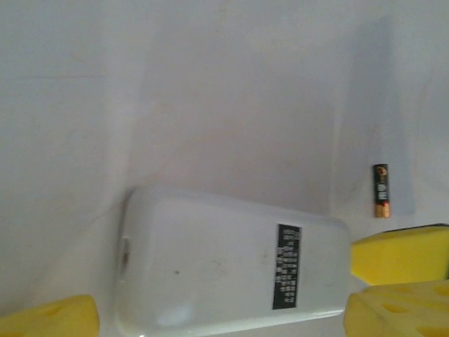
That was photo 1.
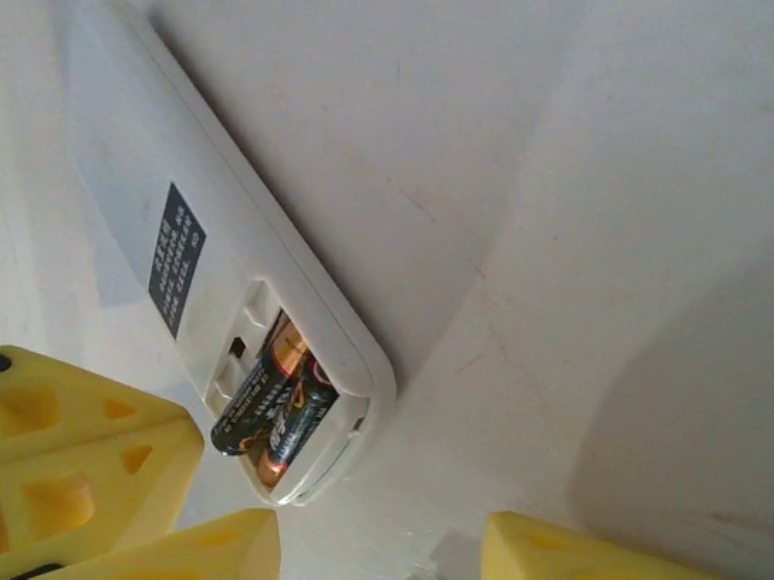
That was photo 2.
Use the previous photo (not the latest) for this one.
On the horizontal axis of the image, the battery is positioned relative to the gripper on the right.
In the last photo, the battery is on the left.
